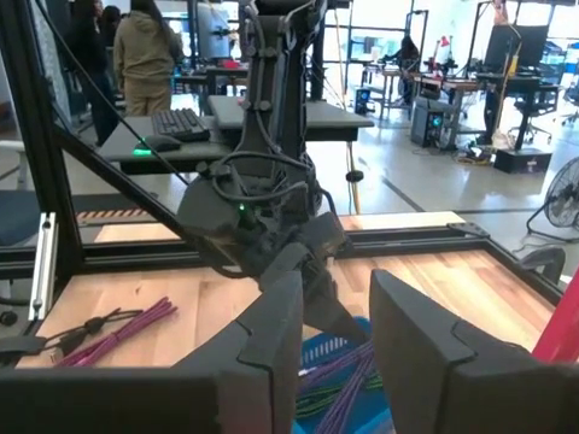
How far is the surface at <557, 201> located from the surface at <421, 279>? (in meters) 2.842 m
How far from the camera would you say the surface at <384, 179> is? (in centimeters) 393.1 cm
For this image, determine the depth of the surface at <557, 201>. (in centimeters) 285.0 cm
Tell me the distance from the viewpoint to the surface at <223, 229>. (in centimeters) 37.5 cm
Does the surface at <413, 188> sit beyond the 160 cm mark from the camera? Yep
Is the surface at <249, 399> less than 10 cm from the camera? Yep
